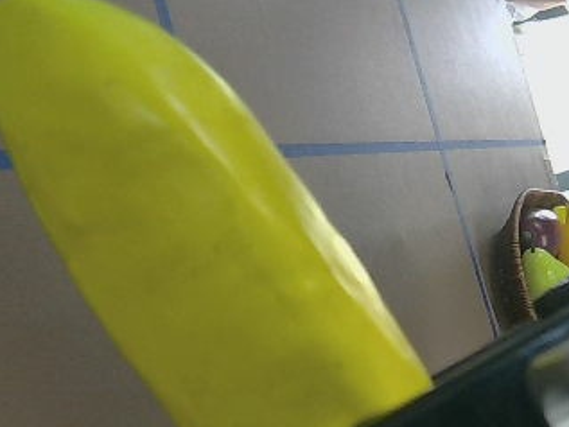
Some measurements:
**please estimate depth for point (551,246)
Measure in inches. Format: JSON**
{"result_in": 35.6}

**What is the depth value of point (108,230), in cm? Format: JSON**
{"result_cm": 12.2}

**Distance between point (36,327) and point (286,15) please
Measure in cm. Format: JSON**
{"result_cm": 37.2}

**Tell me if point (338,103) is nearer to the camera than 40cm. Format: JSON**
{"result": false}

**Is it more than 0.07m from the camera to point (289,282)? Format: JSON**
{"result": true}

